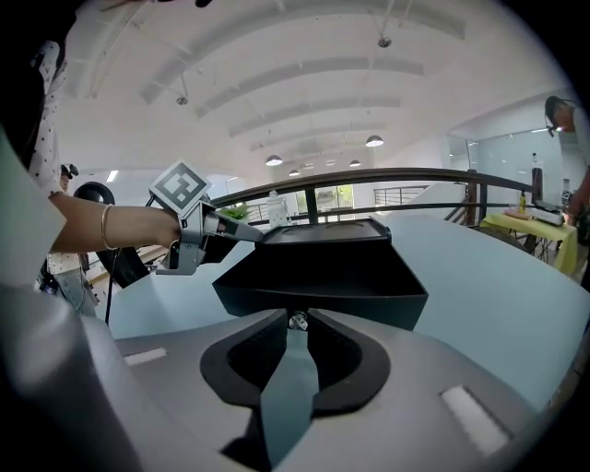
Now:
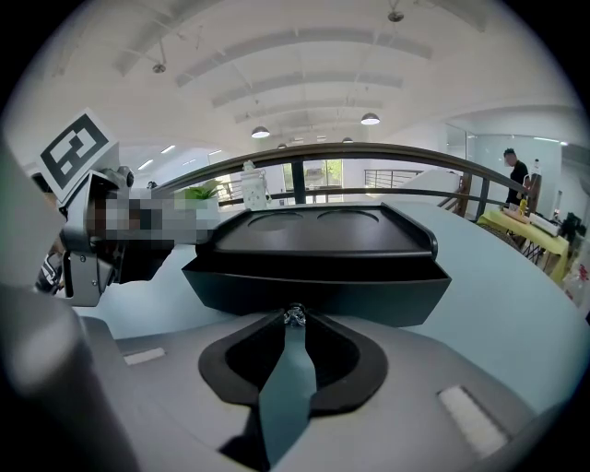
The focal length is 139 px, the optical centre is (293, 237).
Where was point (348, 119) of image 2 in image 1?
[353, 142]
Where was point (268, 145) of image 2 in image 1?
[281, 171]
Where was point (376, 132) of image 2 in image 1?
[381, 152]
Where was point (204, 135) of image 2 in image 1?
[222, 162]
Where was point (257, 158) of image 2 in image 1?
[277, 187]
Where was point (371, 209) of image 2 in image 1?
[363, 221]
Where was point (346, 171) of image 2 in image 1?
[355, 192]
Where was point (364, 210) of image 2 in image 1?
[358, 222]
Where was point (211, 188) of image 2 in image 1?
[242, 211]
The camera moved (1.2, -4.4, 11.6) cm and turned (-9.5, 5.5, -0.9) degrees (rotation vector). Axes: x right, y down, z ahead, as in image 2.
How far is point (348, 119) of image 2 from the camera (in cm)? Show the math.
Same point in image 1: (353, 142)
Lens distortion: too large to triangulate
Depth ≈ 448.7 cm
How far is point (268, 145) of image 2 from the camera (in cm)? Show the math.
Same point in image 1: (281, 171)
Lens distortion: too large to triangulate
Depth ≈ 567.5 cm
